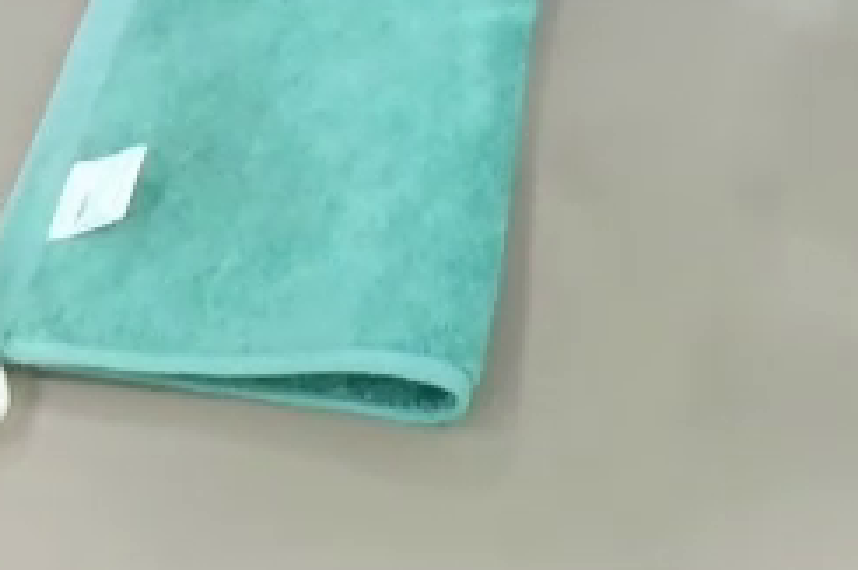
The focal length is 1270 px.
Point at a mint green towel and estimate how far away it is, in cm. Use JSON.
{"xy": [306, 26], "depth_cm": 46.2}
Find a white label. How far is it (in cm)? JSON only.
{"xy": [96, 197], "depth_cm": 42.0}
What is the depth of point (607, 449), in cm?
37.5
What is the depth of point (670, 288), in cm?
41.1
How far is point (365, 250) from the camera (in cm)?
40.4
